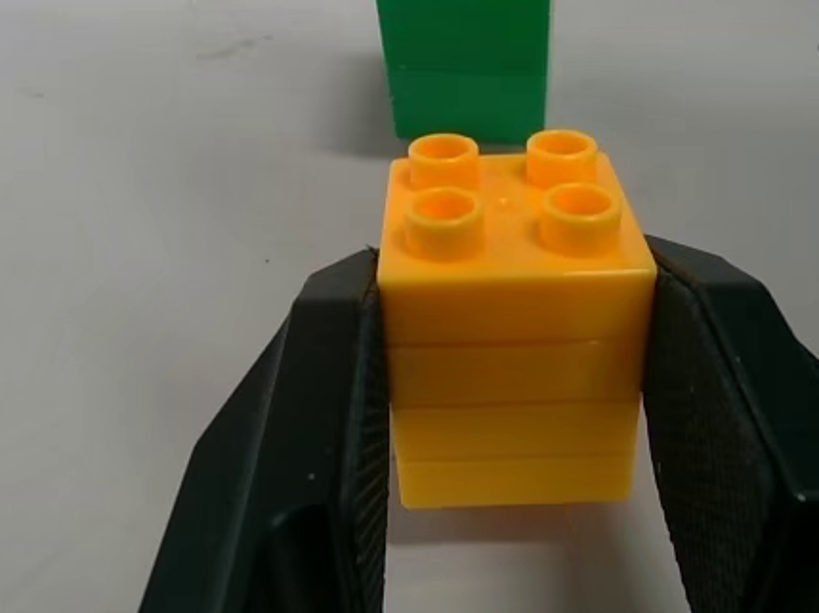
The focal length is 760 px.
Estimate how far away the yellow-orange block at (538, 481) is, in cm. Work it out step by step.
Physical span ≈ 3.2 cm
Opposite edges: (400, 485), (631, 479)
Span in the image = sqrt((631 - 400)^2 + (485 - 479)^2) = 231 px
Depth = focal length * physical span / span in the image = 760 * 3.2 / 231 = 10.5 cm
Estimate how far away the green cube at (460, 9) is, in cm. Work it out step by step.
Physical span ≈ 2.9 cm
Opposite edges: (379, 6), (549, 14)
Span in the image = sqrt((549 - 379)^2 + (14 - 6)^2) = 170 px
Depth = focal length * physical span / span in the image = 760 * 2.9 / 170 = 13.0 cm
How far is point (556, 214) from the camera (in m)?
0.09
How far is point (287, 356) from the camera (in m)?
0.07
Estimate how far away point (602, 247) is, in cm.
8.6
